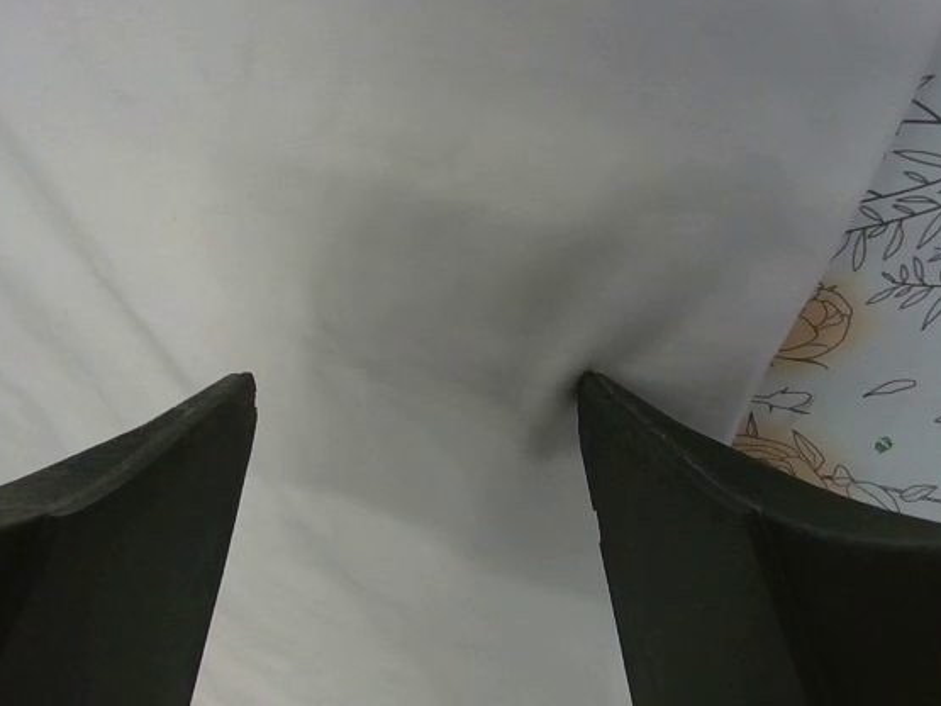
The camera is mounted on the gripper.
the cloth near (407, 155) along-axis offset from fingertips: 3.8 cm
